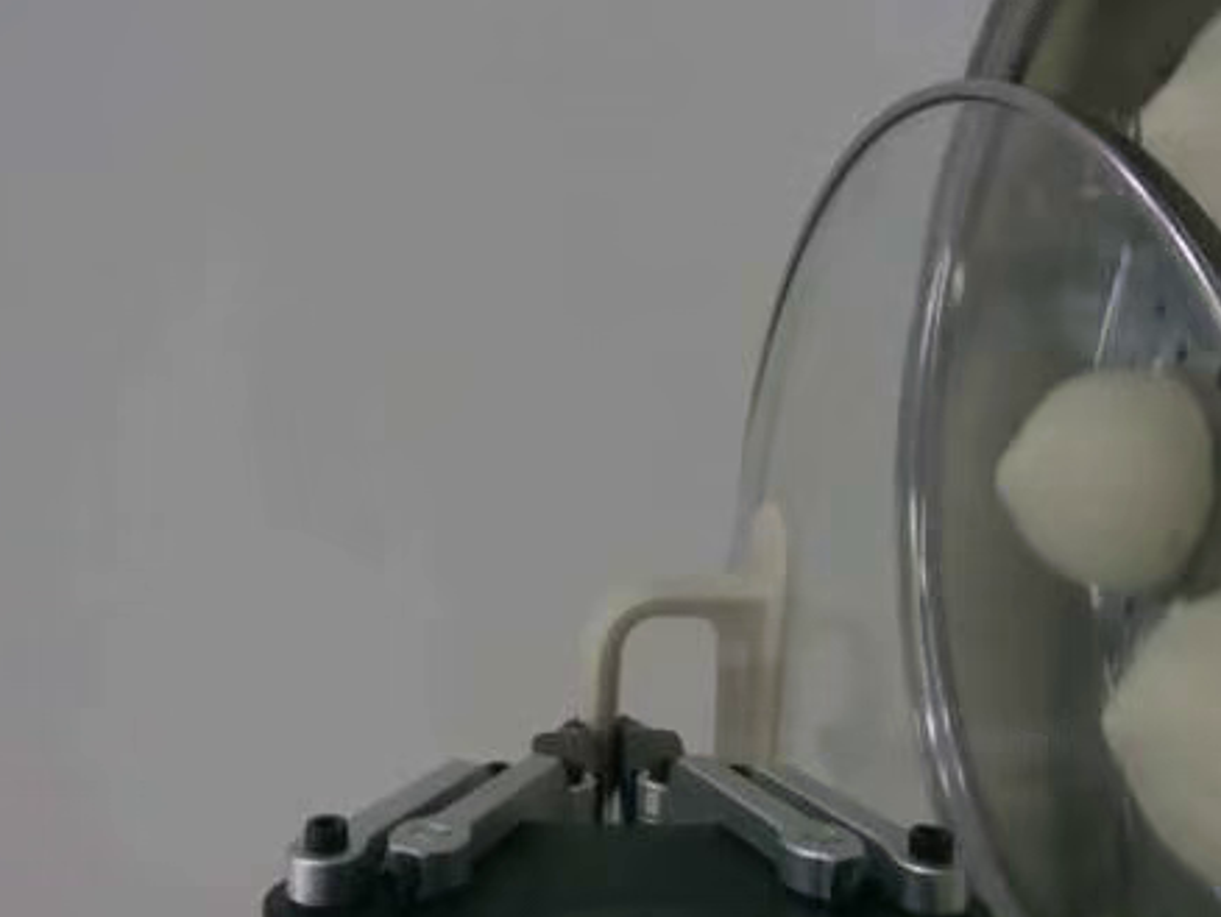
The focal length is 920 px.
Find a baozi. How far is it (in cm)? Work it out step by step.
Position in the image: (1110, 469)
Edge pixels: (1054, 567), (1178, 381)
Size in the image = √((1178 - 1054)² + (567 - 381)²) = 224 px
True size ≈ 7.0 cm
Distance from the camera = focal length · true size / size in the image = 920 · 7.0 / 224 = 28.8 cm
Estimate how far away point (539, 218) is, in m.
0.512
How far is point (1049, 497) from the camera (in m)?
0.296
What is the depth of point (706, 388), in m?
0.514
